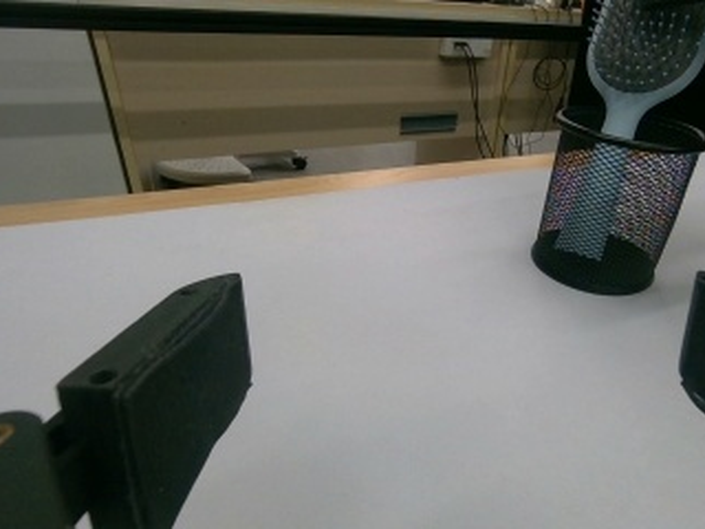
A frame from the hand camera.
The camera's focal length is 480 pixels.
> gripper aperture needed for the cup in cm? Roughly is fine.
Looks like 7 cm.
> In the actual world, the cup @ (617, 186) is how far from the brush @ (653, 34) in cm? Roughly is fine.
Approximately 10 cm.
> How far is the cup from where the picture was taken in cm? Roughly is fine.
Depth: 27 cm.
